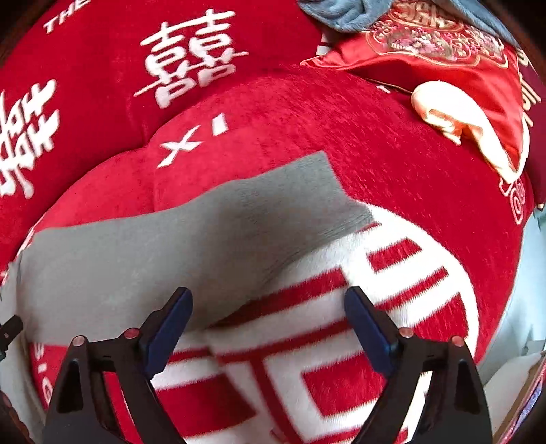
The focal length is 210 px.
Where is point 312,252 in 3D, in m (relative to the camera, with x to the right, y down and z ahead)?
(0.029, 0.012, 0.132)

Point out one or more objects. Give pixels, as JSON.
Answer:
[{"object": "blue-grey garment", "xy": [341, 17]}, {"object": "red embroidered cushion", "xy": [454, 61]}, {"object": "pale cloth", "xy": [454, 119]}]

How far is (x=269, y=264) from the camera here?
0.442ft

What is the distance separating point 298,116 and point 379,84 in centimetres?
18.3

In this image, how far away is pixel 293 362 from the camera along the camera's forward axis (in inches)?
4.31

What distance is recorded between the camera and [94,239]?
158mm

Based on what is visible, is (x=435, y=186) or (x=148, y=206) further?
(x=148, y=206)

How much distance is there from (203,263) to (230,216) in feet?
0.131

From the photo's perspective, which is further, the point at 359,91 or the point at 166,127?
the point at 166,127

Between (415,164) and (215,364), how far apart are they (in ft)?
0.735

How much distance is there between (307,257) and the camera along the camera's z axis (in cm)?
13.1

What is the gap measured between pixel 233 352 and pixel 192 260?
0.073 meters

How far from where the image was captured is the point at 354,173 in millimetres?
152

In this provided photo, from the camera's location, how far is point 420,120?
157mm

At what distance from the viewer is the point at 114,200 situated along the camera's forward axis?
0.204 meters

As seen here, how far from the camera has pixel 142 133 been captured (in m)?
0.279

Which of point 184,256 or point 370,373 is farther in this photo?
point 184,256

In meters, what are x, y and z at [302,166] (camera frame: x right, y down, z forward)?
(0.027, -0.050, 0.153)
